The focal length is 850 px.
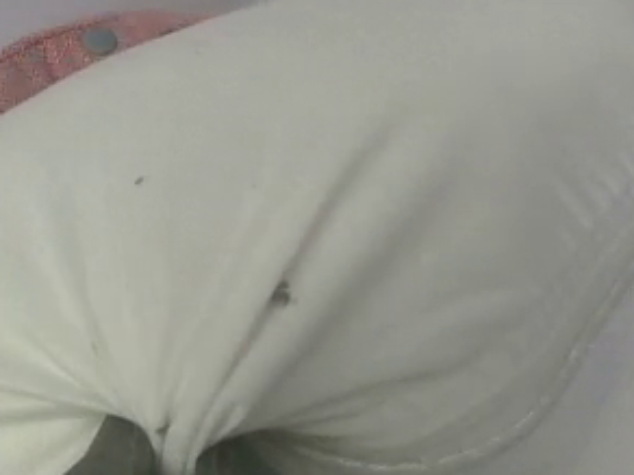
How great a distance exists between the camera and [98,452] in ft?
0.331

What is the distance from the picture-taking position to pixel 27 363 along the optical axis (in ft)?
0.407

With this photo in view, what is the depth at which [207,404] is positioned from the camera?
0.367 ft

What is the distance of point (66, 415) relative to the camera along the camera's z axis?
120 millimetres

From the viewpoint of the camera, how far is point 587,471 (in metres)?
0.519

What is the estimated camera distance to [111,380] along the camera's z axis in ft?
0.378

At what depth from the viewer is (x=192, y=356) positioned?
114 mm
